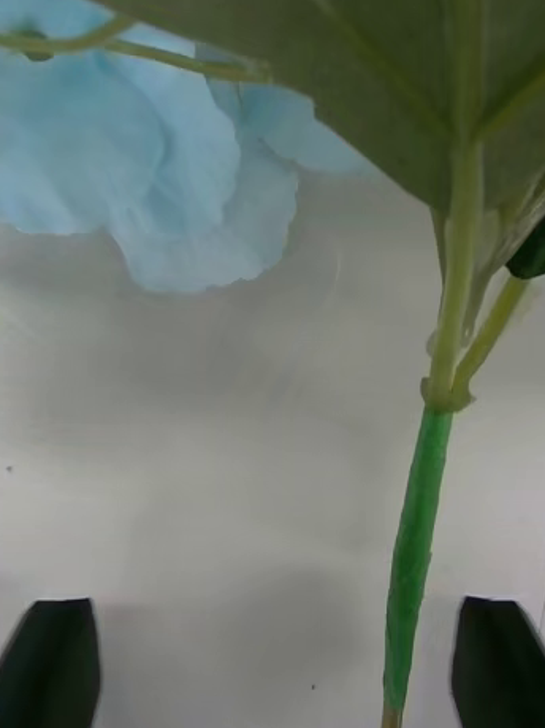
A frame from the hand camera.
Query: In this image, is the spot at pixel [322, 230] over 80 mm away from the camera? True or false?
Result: True.
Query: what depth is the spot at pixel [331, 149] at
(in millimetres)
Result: The depth is 119 mm.
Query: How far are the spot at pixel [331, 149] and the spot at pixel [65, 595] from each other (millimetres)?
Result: My estimate is 101 mm.
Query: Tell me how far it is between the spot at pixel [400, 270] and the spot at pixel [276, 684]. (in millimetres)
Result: approx 86 mm
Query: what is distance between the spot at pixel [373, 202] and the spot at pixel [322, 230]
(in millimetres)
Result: Just about 12 mm.
